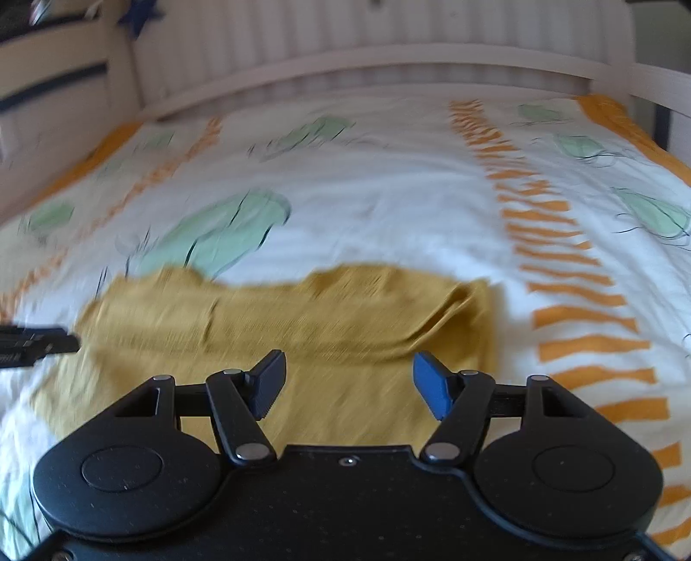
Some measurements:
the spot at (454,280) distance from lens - 25.6 cm
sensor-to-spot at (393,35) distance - 80.9 cm
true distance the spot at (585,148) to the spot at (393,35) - 71.2 cm
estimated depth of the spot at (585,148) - 47.5 cm
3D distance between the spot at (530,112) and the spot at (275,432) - 93.4 cm
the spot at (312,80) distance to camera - 96.1 cm
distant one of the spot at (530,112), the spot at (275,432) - the spot at (530,112)
